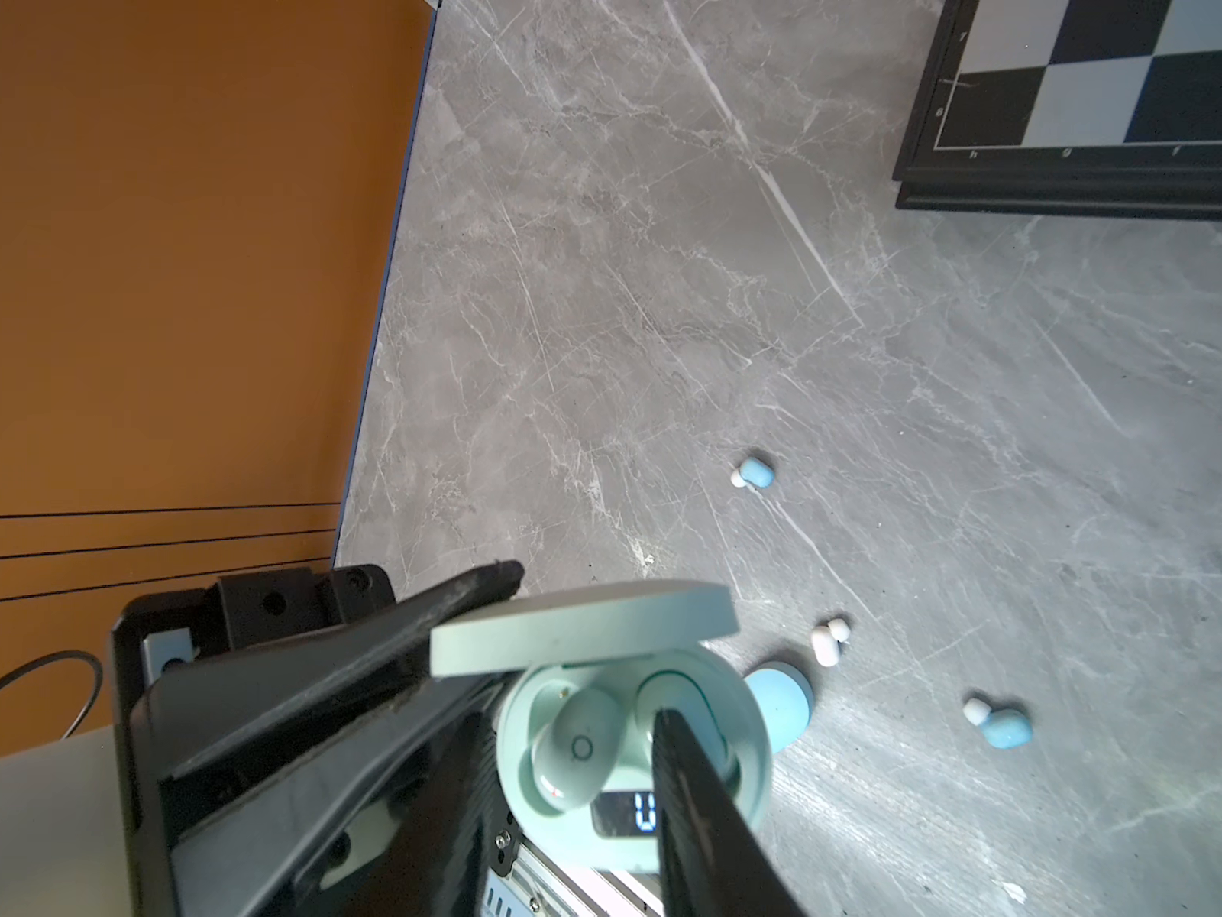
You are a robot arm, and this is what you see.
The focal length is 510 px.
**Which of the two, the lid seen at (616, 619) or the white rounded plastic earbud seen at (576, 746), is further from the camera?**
white rounded plastic earbud

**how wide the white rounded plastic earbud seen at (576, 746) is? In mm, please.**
15

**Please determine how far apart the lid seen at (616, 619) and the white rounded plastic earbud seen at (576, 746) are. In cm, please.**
4.0

